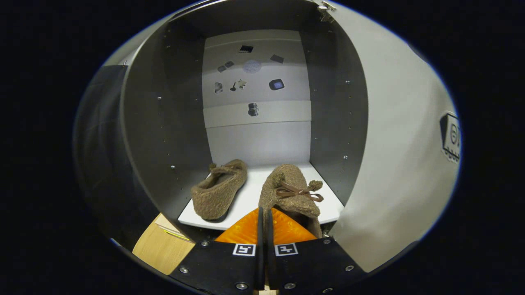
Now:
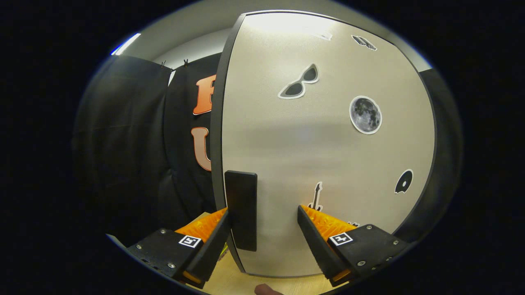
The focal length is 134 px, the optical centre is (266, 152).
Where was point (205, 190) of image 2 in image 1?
hidden
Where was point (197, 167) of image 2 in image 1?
hidden
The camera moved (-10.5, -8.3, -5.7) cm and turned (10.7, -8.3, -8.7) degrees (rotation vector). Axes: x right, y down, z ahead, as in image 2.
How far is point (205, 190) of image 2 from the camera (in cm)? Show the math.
Match in image 1: hidden, so can't triangulate
Depth ≈ 72.5 cm
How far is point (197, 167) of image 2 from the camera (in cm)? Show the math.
Match in image 1: hidden, so can't triangulate
Depth ≈ 71.9 cm
